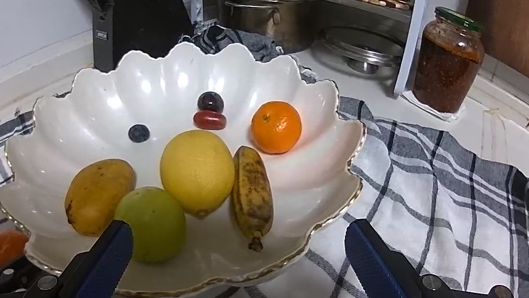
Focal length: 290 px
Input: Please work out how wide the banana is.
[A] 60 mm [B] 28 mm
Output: B
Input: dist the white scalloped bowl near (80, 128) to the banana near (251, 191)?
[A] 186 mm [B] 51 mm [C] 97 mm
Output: A
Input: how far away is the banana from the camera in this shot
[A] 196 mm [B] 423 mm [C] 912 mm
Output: A
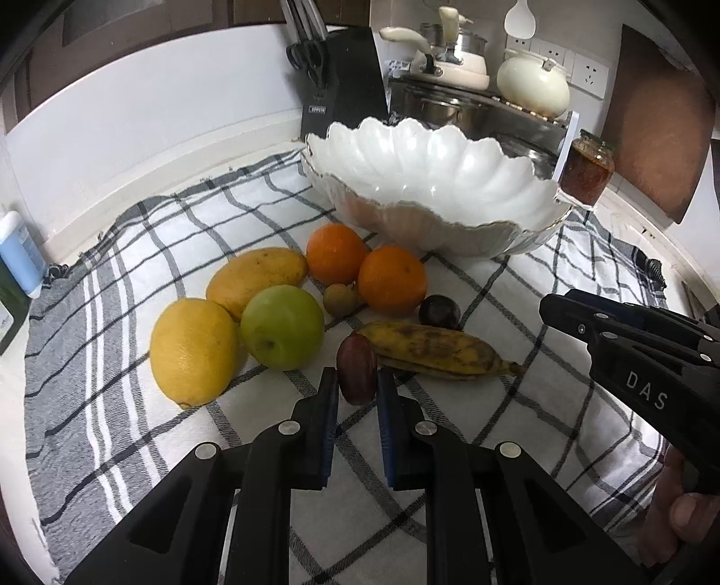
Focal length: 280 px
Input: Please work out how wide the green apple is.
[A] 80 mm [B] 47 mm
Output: B
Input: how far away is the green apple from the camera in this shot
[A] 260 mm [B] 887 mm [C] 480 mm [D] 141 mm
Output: D
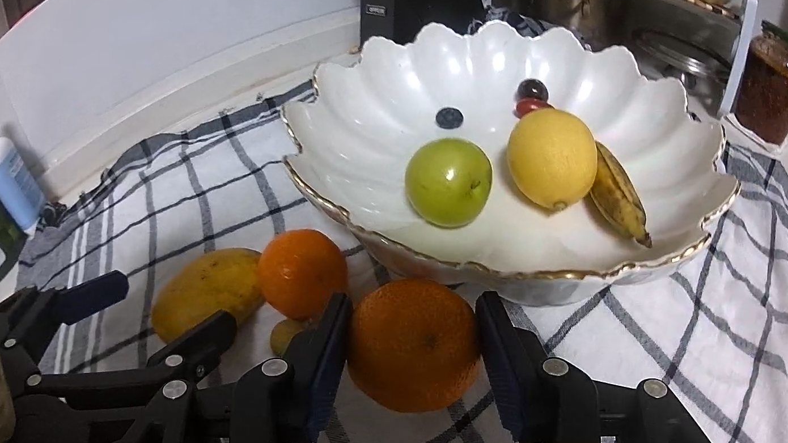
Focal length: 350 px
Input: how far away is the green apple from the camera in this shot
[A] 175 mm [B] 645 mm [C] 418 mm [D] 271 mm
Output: A
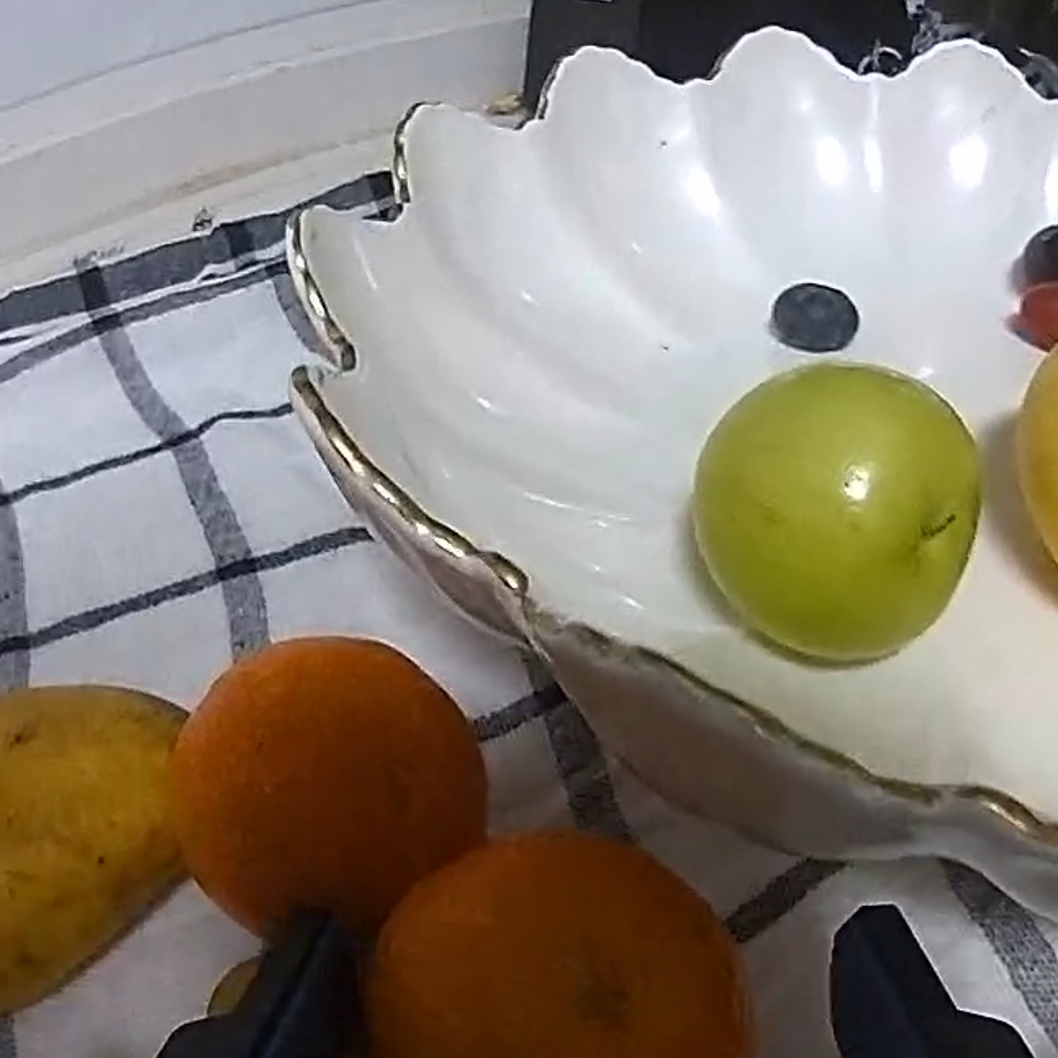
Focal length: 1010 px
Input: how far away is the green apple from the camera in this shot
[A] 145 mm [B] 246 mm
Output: A
